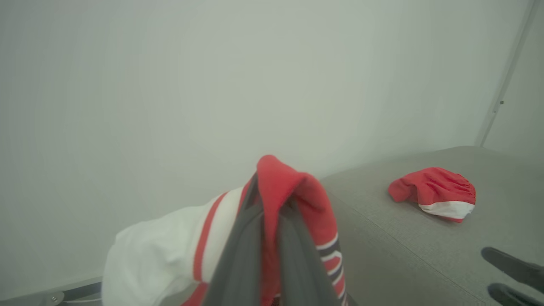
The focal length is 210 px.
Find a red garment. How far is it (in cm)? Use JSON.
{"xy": [438, 193], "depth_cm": 46.7}
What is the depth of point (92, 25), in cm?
39.9
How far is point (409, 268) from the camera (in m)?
0.411
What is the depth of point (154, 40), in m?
0.459
